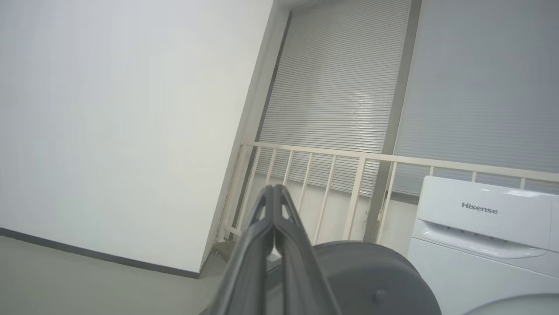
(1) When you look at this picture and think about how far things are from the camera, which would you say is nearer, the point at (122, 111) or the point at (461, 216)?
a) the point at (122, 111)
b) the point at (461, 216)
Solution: b) the point at (461, 216)
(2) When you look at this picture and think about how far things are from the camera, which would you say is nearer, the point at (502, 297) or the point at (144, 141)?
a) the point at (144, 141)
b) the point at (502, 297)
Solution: b) the point at (502, 297)
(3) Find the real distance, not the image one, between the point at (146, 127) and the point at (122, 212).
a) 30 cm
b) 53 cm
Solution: b) 53 cm
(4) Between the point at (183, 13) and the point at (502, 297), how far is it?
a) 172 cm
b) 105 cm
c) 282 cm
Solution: a) 172 cm
